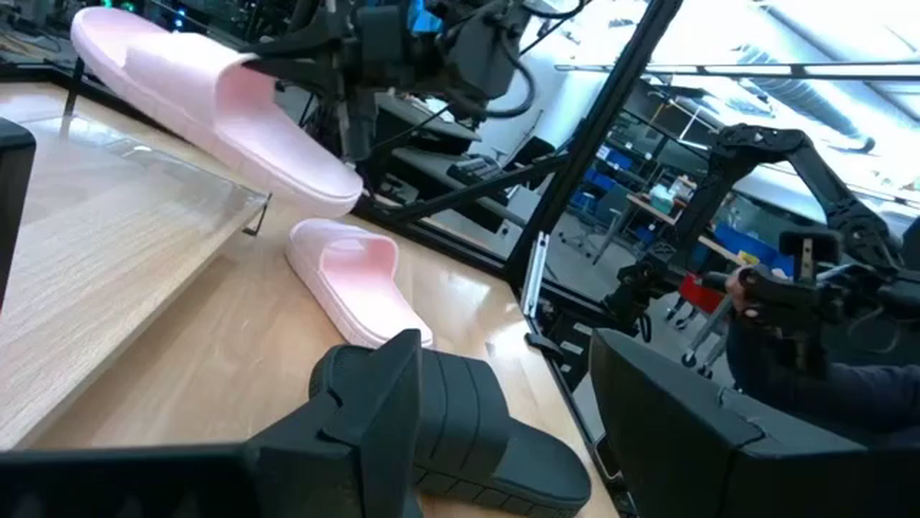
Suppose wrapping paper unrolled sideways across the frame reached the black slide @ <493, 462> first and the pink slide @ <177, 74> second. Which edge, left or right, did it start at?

Right.

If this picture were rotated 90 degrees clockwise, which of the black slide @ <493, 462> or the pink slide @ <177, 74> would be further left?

The black slide.

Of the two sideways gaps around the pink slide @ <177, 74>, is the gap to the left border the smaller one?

Yes.

